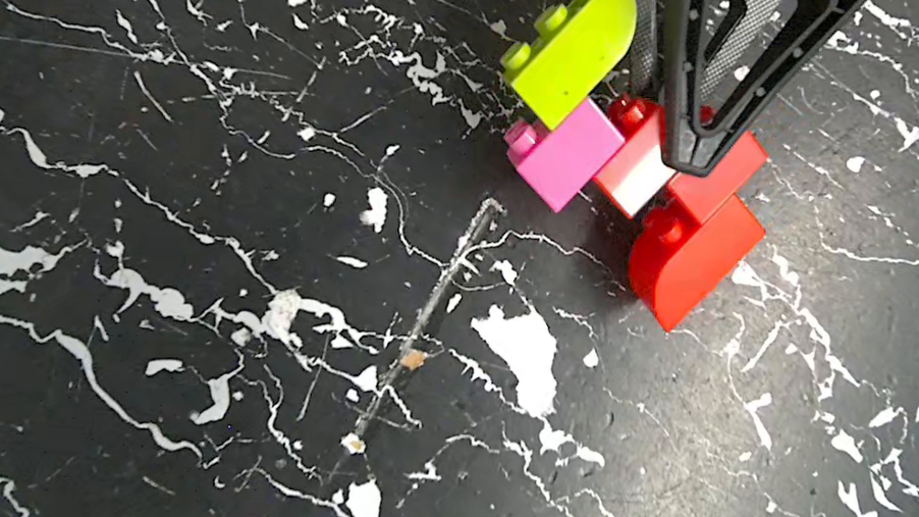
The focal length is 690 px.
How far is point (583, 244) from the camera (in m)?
0.27
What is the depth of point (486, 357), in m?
0.25
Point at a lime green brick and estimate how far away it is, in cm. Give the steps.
Location: (553, 71)
Endpoints: (545, 13), (609, 72)
Apparent size = √((609 - 545)² + (72 - 13)²) = 87 px
True size ≈ 2.7 cm
Depth = focal length · true size / apparent size = 690 · 2.7 / 87 = 21.4 cm
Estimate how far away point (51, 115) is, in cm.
23.5
